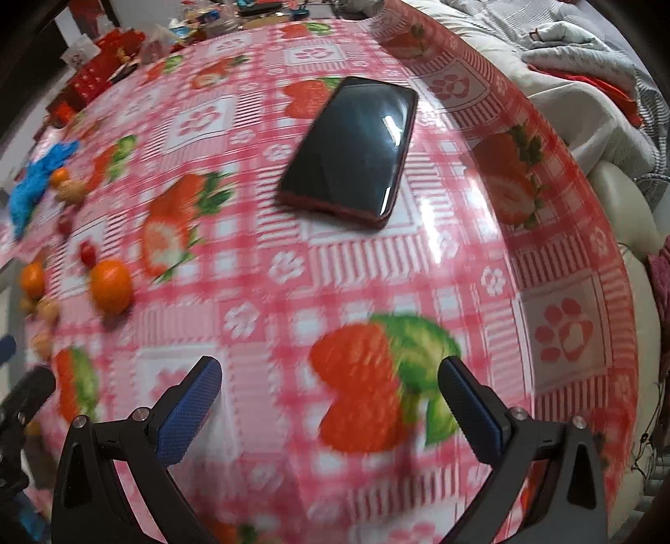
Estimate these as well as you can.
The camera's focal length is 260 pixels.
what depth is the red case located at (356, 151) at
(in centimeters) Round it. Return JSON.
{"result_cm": 16}
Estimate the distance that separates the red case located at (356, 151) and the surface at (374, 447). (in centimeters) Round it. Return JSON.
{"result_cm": 19}
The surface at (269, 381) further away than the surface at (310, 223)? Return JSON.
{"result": false}
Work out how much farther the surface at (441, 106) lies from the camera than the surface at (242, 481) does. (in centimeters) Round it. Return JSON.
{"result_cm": 7}
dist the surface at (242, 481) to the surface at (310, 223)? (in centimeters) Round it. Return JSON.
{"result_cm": 17}
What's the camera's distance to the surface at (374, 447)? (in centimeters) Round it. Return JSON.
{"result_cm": 12}
